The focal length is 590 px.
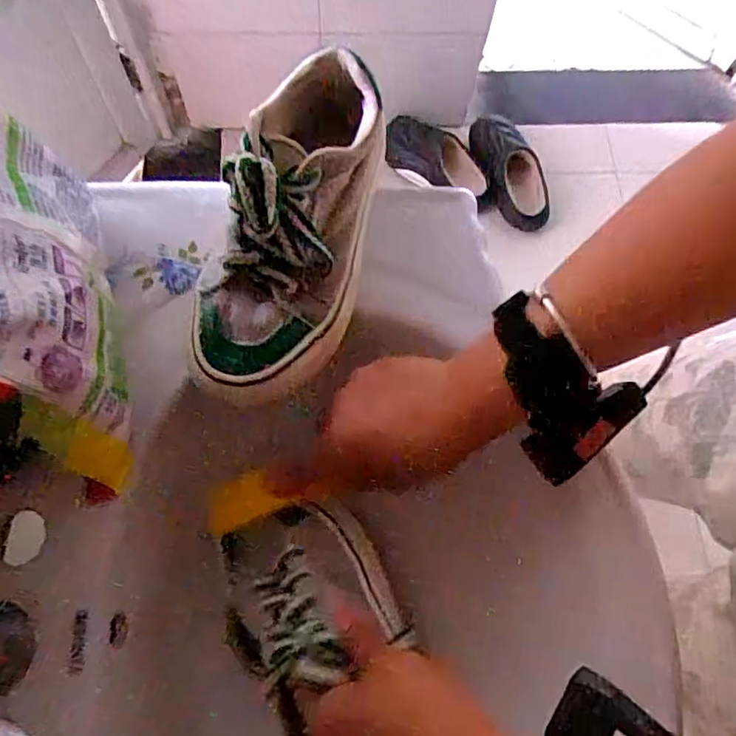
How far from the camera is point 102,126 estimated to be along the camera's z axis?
3.804ft

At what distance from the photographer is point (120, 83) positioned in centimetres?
112.6

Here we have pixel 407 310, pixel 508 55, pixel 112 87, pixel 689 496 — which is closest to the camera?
pixel 407 310

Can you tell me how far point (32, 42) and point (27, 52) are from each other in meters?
0.022

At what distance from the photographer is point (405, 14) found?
46.07 inches

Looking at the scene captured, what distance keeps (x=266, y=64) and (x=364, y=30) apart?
0.697 feet

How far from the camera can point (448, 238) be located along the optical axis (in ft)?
1.396

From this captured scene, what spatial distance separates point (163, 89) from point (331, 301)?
3.406 ft

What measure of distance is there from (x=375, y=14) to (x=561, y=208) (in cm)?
58.4

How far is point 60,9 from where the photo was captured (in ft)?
3.250

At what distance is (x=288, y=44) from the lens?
1135 mm

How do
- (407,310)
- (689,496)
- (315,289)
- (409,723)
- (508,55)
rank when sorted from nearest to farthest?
(409,723) < (315,289) < (407,310) < (689,496) < (508,55)

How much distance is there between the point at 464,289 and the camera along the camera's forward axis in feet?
1.349

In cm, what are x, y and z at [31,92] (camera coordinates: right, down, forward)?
(-60.8, -49.8, 106.1)

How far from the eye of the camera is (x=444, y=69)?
134.2cm

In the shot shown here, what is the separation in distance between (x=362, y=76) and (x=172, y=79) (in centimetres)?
96.7

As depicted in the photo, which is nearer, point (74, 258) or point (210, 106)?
point (74, 258)

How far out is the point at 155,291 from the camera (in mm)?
395

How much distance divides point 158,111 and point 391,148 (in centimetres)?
48.5

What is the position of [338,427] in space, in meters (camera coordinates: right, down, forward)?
(-0.019, 0.040, 0.391)

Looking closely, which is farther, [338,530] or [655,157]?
[655,157]

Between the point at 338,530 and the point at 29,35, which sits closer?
the point at 338,530

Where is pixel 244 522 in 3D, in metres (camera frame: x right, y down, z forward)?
(-0.082, 0.103, 0.390)
